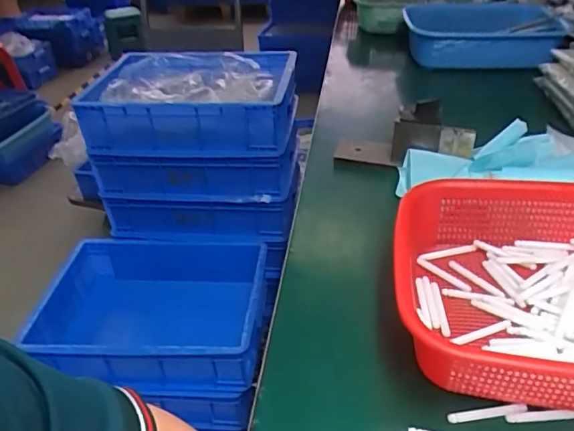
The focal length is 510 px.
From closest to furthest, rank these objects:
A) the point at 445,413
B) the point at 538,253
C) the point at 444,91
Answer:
the point at 445,413 < the point at 538,253 < the point at 444,91

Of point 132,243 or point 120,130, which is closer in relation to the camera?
point 120,130

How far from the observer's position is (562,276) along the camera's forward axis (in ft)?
1.458

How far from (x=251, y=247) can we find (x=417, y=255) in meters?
0.635

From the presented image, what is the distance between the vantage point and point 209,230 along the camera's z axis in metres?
1.084

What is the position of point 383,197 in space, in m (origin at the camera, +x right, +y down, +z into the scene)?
(0.125, -0.024, 0.670)

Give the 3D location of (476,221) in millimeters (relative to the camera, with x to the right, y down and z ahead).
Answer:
(180, 5, 488)

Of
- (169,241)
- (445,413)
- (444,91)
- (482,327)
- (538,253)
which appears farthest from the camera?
(169,241)

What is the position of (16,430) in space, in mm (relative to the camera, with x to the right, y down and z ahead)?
(-115, 91, 219)

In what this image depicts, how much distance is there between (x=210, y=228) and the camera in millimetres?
1081

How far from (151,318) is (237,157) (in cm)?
44.3

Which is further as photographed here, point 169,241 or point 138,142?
point 169,241

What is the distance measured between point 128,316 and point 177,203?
304 millimetres

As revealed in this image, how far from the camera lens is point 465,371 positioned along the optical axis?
357mm

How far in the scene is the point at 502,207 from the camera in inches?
18.78

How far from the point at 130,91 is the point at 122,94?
19 mm

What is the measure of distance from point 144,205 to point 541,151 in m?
0.761

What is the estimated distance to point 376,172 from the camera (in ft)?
2.170

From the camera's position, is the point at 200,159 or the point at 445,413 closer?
the point at 445,413

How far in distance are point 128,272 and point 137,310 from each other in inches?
3.68

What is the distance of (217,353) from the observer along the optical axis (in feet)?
2.783

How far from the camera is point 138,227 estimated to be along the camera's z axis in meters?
1.107

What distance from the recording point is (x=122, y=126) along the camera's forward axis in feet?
3.271
